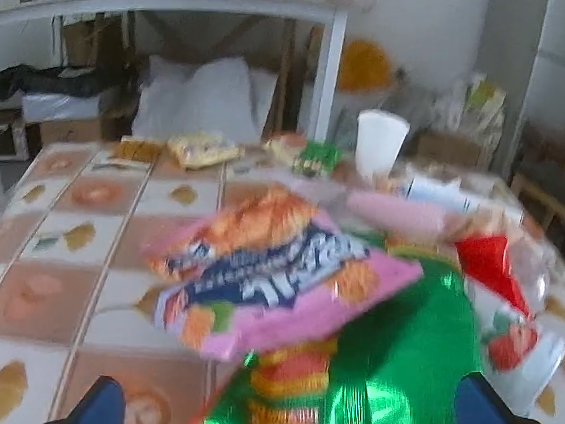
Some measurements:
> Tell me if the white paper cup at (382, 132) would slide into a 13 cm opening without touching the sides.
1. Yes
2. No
1. Yes
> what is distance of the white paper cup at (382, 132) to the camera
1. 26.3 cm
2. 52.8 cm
2. 52.8 cm
